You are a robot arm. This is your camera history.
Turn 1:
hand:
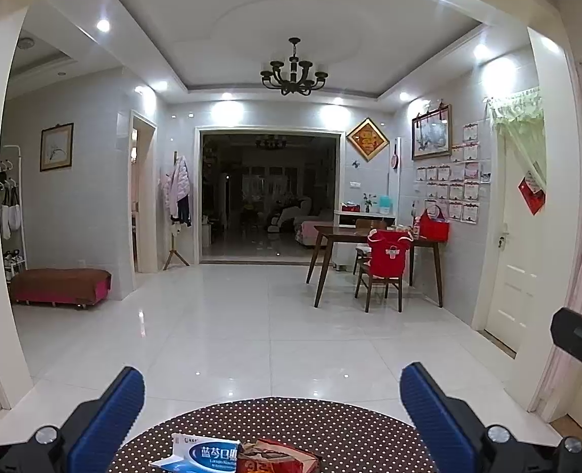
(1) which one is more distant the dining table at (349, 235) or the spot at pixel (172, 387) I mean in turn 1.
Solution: The dining table at (349, 235)
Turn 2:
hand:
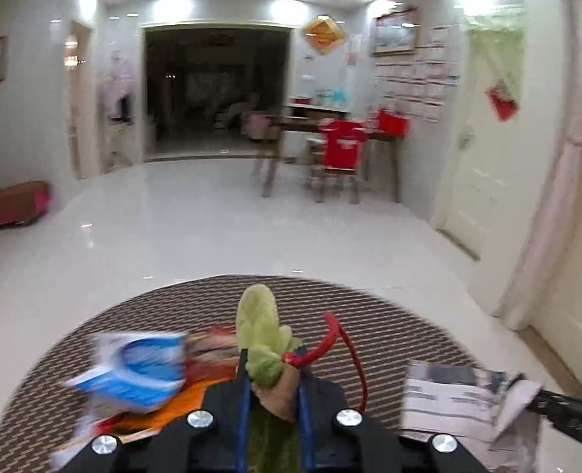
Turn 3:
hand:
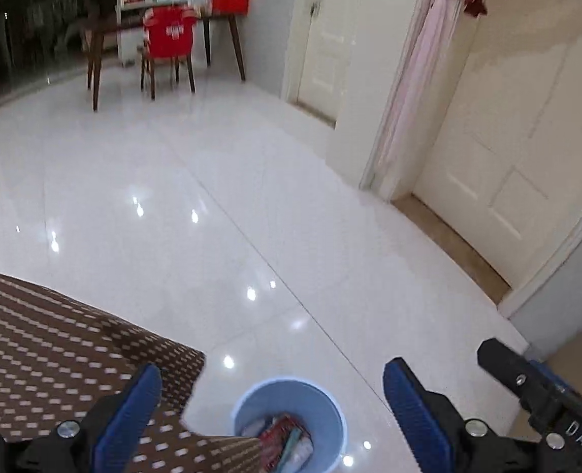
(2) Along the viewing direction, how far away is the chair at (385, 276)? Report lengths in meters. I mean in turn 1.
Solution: 3.1 meters
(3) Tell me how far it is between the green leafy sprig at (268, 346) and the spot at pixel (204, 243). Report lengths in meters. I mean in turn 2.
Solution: 2.1 meters
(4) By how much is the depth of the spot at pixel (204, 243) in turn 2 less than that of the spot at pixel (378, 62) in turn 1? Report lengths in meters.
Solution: 1.2 meters
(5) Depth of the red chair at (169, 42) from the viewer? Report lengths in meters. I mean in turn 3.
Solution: 2.1 meters
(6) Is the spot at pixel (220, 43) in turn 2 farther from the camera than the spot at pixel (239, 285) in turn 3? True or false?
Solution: True
